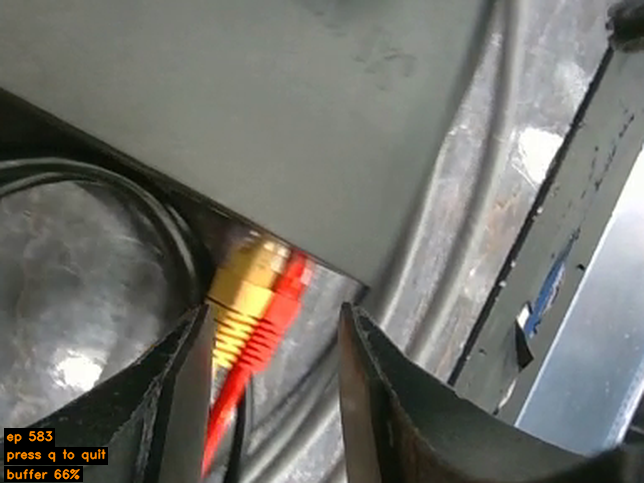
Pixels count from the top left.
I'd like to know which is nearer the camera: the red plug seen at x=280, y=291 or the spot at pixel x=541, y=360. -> The red plug seen at x=280, y=291.
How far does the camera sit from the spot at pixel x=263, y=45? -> 4.9 in.
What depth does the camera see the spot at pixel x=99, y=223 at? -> 5.6 in.
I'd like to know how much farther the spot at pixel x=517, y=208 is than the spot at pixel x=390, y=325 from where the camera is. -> 2.6 in.
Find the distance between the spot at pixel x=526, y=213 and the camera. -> 13.4 in.
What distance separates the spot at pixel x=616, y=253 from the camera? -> 19.2 in.
